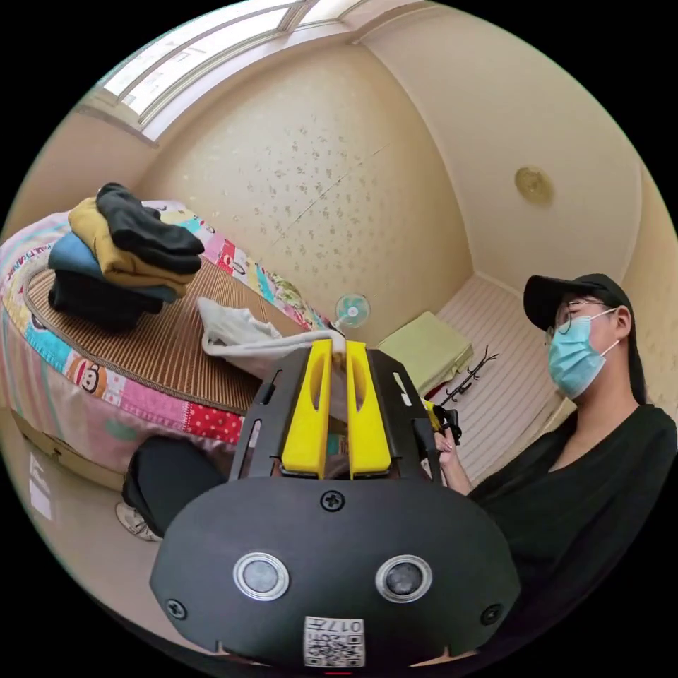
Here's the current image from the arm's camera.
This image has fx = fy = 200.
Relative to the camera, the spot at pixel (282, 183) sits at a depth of 1.7 meters.
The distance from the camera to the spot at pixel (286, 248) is 2.2 meters.
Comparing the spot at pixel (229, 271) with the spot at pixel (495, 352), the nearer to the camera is the spot at pixel (229, 271).
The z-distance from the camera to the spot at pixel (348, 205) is 2.1 meters.
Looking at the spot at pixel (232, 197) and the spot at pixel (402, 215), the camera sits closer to the spot at pixel (232, 197).
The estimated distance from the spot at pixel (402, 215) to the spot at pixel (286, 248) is 1.7 meters.
